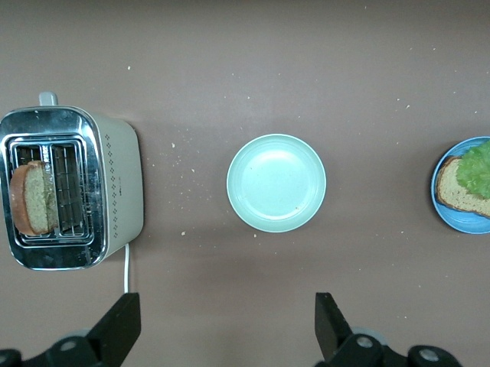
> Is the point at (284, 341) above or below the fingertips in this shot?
below
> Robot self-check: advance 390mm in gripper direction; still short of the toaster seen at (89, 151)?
no
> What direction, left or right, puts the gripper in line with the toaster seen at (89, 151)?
left
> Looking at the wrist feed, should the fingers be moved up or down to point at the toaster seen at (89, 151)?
up
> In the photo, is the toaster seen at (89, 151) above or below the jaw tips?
above
